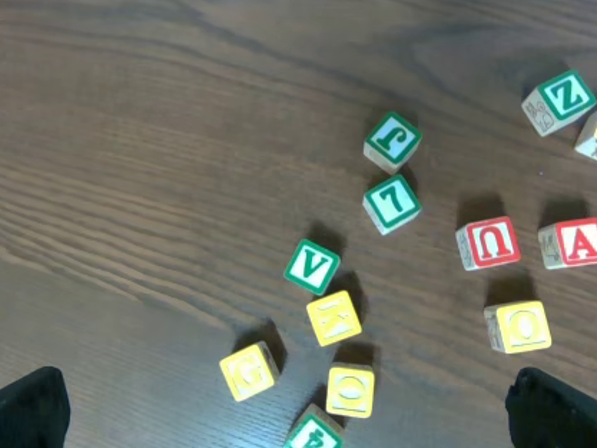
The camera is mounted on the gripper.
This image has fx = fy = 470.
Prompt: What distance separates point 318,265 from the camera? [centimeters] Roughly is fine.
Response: 32

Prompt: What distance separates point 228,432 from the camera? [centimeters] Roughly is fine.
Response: 34

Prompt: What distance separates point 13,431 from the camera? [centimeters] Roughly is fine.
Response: 8

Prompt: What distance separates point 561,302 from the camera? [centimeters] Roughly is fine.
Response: 33

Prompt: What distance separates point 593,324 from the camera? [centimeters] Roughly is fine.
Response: 33

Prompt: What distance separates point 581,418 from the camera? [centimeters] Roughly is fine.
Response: 7

